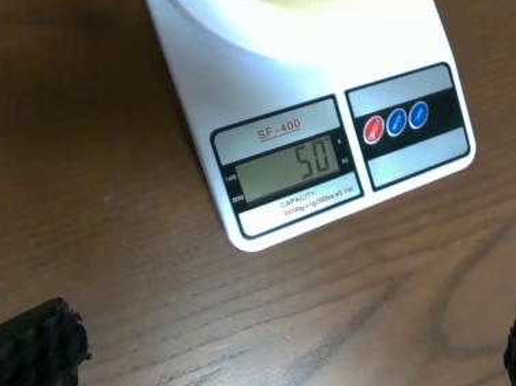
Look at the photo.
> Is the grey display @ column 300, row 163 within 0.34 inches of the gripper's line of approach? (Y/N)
N
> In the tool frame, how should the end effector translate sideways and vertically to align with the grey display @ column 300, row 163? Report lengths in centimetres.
Move the gripper 0.1 centimetres right and 2.0 centimetres down.
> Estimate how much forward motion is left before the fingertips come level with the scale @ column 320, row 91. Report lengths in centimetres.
Approximately 15.0 centimetres.
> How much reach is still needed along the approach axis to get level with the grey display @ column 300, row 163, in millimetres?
About 132 millimetres along the axis.
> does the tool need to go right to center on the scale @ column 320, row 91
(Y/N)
Y
